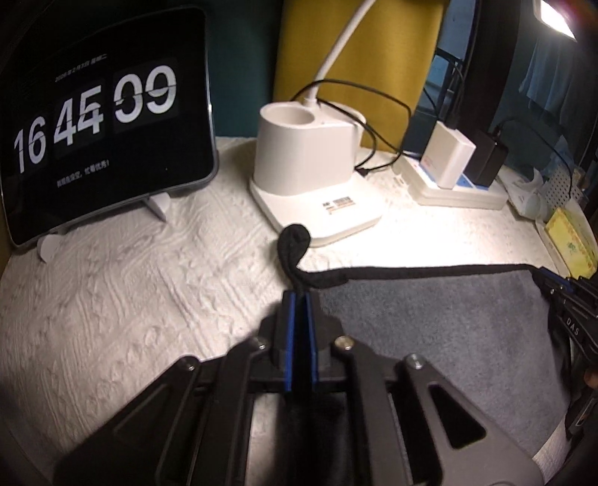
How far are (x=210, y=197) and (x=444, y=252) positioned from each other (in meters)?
0.206

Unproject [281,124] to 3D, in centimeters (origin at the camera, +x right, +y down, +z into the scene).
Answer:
(-1.1, -7.7, 13.8)

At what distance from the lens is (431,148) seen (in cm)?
19.7

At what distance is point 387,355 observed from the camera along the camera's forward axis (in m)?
0.106

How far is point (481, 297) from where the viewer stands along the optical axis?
131 mm

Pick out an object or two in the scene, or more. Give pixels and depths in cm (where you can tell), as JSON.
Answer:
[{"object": "grey towel", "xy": [430, 322], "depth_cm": 11.9}, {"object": "tablet clock", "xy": [97, 123]}]

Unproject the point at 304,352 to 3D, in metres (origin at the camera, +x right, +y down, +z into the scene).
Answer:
(0.003, 0.051, 0.096)

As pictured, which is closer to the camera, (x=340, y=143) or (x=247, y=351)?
(x=247, y=351)

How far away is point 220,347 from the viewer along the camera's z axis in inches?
4.22

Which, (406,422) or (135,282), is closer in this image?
(406,422)

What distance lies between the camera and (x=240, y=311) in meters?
0.123

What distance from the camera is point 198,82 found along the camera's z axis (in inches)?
5.57

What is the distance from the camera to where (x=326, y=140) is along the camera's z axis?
152 millimetres

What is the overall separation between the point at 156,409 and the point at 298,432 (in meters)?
0.069

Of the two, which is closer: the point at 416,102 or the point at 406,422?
the point at 406,422

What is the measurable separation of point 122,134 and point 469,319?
296mm

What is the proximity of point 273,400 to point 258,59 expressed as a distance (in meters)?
0.269

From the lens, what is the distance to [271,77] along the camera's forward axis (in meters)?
0.188
